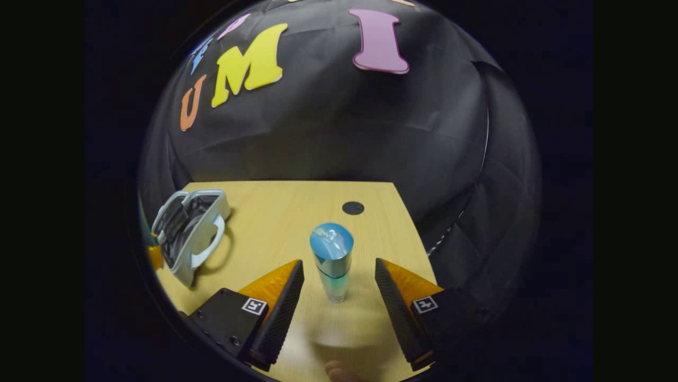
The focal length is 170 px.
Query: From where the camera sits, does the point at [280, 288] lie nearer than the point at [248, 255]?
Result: yes
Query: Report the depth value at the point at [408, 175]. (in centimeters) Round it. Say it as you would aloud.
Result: fifty-four centimetres
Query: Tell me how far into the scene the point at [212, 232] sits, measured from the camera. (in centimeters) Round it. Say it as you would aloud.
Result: thirty-one centimetres
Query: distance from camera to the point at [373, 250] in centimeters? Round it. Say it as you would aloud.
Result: thirty centimetres
